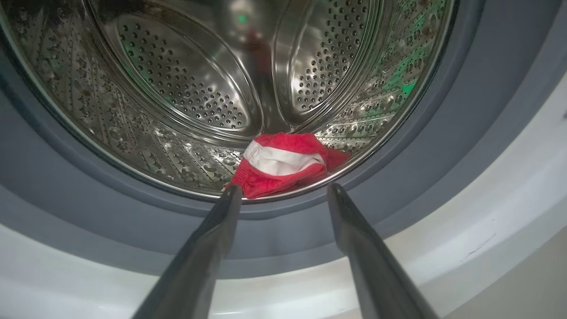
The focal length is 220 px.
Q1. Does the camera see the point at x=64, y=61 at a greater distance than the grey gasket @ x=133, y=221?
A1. Yep

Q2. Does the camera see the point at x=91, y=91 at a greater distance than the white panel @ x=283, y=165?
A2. Yep

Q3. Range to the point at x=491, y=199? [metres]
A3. I'd estimate 0.184 metres.

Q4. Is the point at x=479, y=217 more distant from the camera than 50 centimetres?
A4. Nope

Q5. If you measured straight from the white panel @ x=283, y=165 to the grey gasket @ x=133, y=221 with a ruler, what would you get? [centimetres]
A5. Somewhere around 14.6 centimetres.

